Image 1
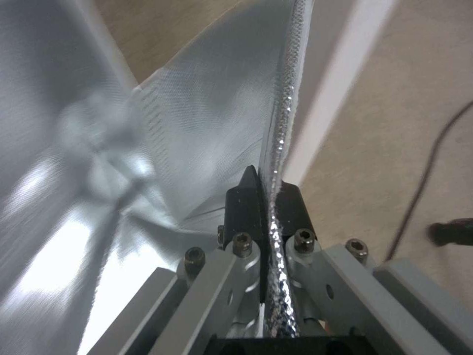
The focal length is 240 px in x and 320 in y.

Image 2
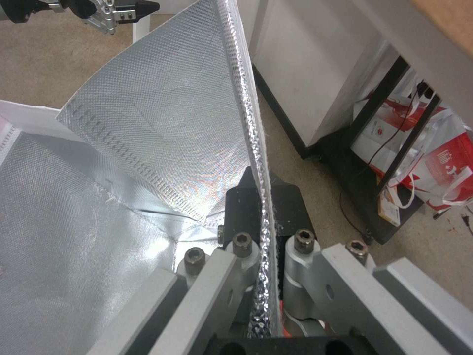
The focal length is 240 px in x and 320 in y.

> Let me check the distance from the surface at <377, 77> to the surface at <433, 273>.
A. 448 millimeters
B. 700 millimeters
B. 700 millimeters
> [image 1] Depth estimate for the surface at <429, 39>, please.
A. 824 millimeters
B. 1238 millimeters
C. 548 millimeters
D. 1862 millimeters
A. 824 millimeters
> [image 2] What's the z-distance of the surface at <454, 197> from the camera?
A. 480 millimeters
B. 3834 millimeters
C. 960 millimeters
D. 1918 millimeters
C. 960 millimeters
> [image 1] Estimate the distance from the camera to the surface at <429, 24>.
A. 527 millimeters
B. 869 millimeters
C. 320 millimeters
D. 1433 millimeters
B. 869 millimeters
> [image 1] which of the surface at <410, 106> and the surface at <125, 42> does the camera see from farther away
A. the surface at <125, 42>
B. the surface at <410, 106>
B. the surface at <410, 106>
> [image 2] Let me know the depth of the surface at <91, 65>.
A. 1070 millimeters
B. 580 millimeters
A. 1070 millimeters
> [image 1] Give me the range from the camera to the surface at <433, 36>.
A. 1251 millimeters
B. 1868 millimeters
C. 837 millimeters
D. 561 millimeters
C. 837 millimeters
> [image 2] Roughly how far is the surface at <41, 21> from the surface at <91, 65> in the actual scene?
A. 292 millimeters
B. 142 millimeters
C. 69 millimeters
A. 292 millimeters
